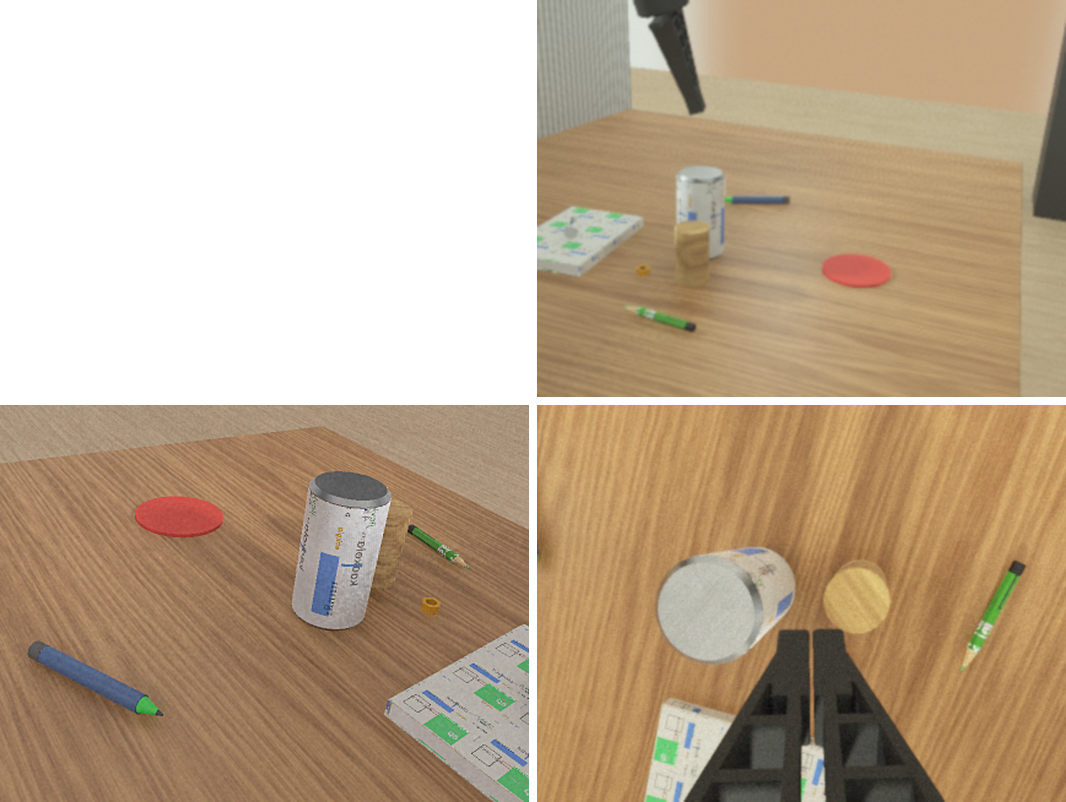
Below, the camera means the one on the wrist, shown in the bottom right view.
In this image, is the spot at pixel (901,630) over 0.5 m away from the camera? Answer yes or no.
No
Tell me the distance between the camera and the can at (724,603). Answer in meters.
0.26 m
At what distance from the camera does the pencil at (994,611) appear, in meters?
0.35 m
